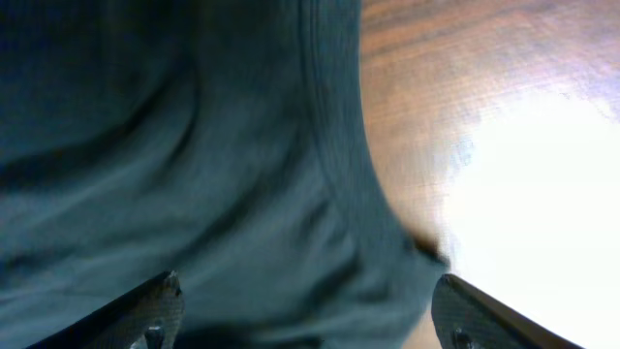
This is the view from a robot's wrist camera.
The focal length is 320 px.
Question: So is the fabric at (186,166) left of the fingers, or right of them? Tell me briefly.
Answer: To grasp the fabric at (186,166), the jaws have to slide left.

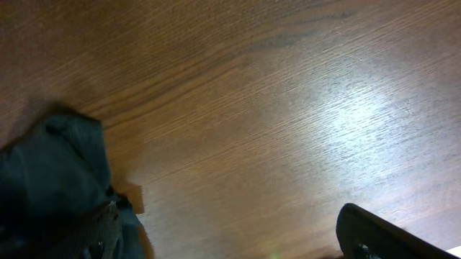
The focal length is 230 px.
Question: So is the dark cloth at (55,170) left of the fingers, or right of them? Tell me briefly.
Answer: To grasp the dark cloth at (55,170), the jaws have to slide left.

